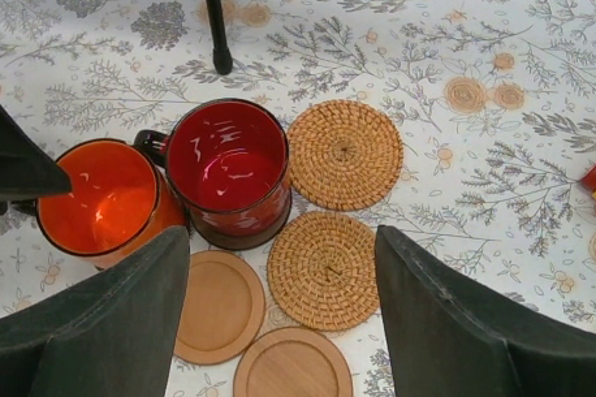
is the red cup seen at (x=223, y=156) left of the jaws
yes
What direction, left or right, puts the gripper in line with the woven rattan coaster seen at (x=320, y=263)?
right
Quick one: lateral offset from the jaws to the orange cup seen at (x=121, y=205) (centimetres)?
left: 13.8
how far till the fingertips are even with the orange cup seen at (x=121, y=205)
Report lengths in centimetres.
17.6
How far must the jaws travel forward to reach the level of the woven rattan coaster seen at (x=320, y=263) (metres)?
0.131
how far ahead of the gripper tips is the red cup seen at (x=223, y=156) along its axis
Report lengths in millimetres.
211
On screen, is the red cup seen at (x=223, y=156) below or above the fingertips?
above
